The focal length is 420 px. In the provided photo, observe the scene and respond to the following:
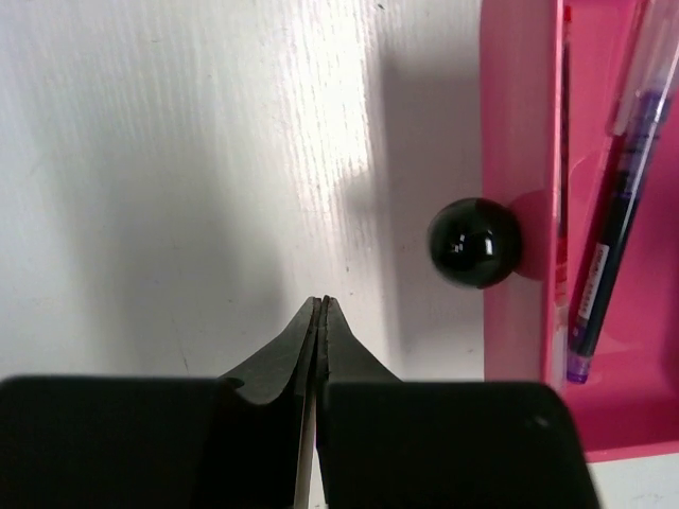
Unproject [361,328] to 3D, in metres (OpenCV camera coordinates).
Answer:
(0.012, 0.037, 0.227)

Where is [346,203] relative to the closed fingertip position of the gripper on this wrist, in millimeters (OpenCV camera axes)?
(10, -45, 58)

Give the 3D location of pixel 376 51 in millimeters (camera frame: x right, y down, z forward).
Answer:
(17, -97, 191)

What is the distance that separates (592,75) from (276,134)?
12.8cm

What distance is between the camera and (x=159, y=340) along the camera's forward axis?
210 mm

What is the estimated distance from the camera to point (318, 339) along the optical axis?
103mm

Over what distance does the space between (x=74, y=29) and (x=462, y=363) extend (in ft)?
0.82

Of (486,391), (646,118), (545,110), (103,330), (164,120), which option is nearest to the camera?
(486,391)

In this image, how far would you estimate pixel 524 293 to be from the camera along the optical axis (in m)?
0.13

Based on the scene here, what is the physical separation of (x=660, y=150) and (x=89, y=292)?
25.0 cm

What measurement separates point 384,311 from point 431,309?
27 millimetres

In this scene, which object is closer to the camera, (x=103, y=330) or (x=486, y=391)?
(x=486, y=391)

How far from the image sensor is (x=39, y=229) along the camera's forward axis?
7.37 inches

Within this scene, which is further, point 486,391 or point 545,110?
point 545,110

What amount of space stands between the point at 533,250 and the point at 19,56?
210mm

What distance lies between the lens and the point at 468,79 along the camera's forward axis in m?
0.20

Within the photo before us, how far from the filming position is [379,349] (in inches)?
9.18

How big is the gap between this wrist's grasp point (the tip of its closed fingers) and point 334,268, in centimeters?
6.8

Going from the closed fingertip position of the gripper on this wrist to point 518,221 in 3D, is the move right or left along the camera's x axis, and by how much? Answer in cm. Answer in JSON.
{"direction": "right", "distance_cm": 6.4}

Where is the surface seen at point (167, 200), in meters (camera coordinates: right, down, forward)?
(-0.081, -0.028, 0.193)

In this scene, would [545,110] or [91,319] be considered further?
[91,319]

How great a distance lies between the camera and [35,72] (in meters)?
0.17

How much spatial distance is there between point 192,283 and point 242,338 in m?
0.04

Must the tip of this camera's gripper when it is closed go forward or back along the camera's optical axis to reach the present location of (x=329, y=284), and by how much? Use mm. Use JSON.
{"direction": "forward", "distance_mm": 68}

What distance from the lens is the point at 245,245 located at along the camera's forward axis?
0.20 m

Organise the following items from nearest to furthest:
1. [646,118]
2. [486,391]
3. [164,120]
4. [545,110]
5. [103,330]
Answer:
[486,391]
[545,110]
[646,118]
[164,120]
[103,330]

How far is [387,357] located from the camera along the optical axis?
236 mm
